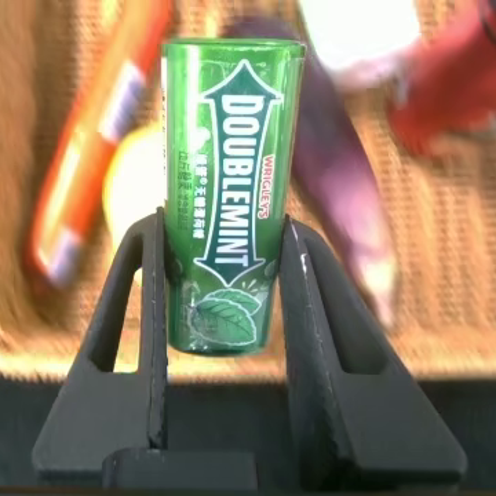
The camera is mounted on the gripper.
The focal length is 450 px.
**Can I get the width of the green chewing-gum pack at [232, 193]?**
2.8 cm

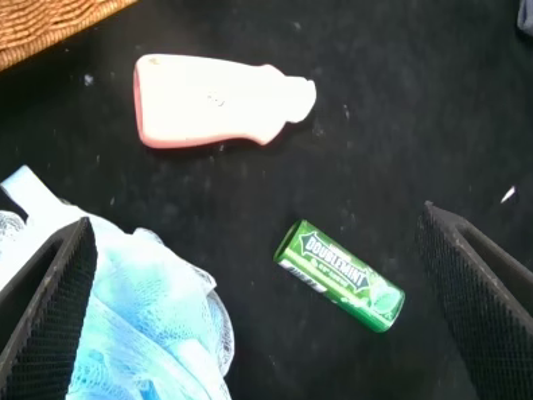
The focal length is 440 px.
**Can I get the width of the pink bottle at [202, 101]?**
4.7 cm

